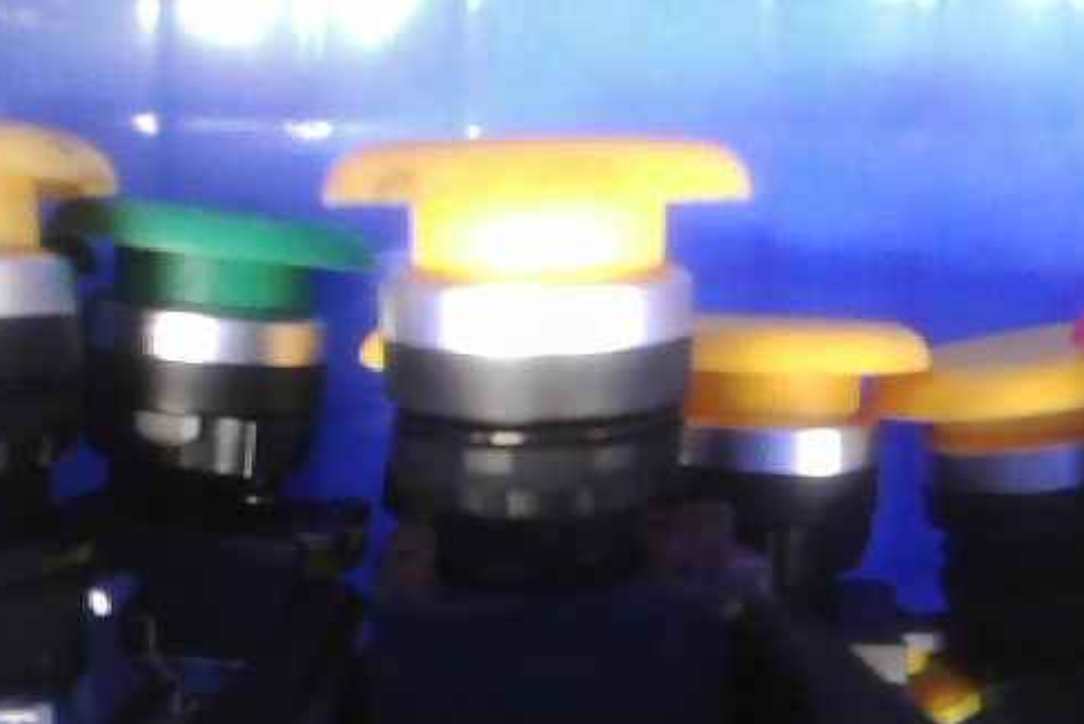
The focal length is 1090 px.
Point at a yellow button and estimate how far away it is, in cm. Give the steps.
Position in the image: (766, 370)
Edges: (807, 319), (807, 424)
Span in the image = 424 - 319 = 105 px
Real span ≈ 1.3 cm
Depth = focal length × real span / span in the image = 1090 × 1.3 / 105 = 13.5 cm
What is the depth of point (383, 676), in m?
0.103
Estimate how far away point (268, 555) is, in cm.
13.1
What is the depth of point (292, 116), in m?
0.160
